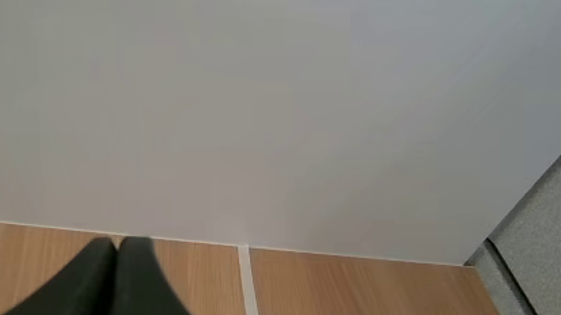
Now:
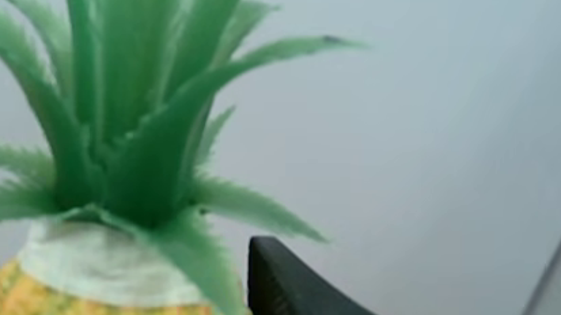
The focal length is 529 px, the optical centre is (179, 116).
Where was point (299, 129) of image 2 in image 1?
[337, 9]
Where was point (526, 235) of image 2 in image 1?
[527, 147]
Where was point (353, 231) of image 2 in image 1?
[366, 119]
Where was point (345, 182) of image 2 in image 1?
[370, 70]
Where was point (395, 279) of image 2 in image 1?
[395, 170]
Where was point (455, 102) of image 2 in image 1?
[496, 4]
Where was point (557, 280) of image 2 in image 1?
[544, 193]
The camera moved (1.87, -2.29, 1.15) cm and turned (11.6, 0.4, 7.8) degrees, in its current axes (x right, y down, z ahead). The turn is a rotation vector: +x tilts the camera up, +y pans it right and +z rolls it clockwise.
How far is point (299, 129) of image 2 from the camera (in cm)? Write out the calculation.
Match in image 1: (337, 9)
Lens distortion: small
With the camera's turn undone = (337, 9) rotated by (-11.6, -0.4, -7.8) degrees = (321, 98)
Parallax in y = 98 − 129 = -31 px
Pixels from centre = 98 − 116 = -18 px
Depth = (focal length × move down − pixels from centre × move ahead) / parallax = (529 × (-2.29) − (-18) × 1.15) / (-31) = (-1211.41 − (-20.7)) / (-31) = -1190.71 / (-31) = 38.4 cm
